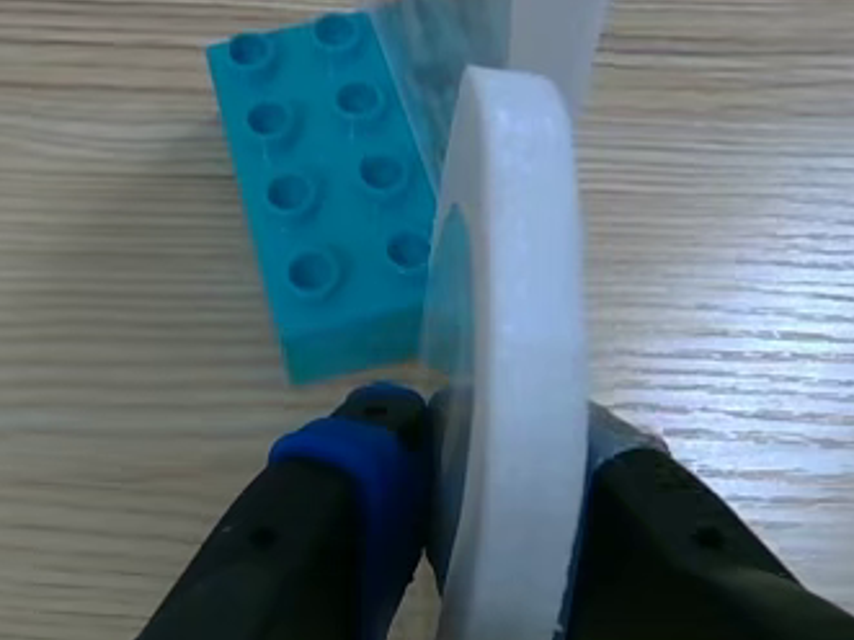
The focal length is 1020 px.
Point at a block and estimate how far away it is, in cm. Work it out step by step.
Pixel: (323, 148)
Edge pixels: (294, 26), (378, 364)
Size in pixels = √((378 − 294)² + (364 − 26)²) = 348 px
Real size ≈ 6.4 cm
Distance from the camera = focal length × real size ÷ size in pixels = 1020 × 6.4 ÷ 348 = 18.8 cm
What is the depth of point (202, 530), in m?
0.17
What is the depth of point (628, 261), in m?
0.20
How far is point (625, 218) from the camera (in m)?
0.20
